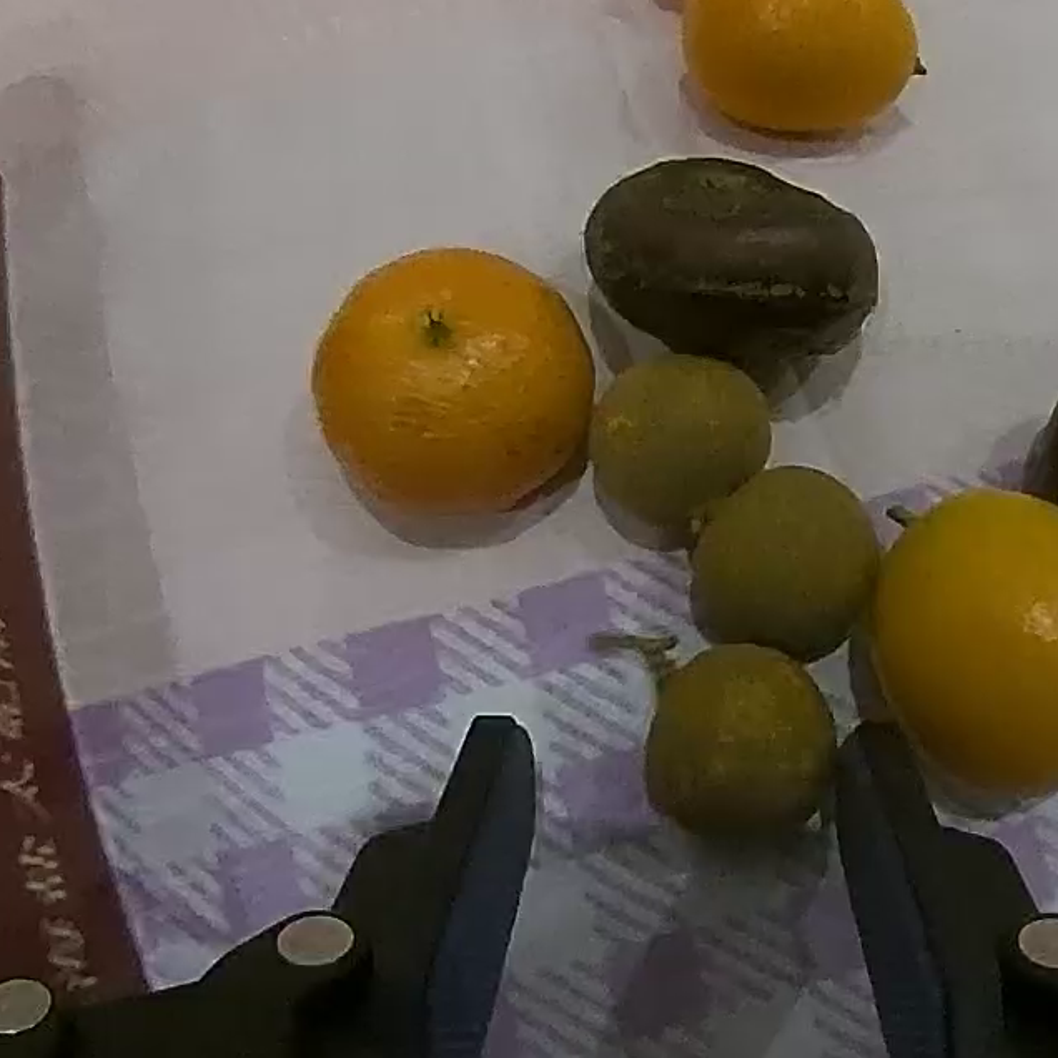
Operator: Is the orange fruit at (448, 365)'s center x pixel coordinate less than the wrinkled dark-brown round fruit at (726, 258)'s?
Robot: Yes.
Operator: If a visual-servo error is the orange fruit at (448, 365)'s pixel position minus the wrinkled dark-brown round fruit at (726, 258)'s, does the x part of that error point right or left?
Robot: Left.
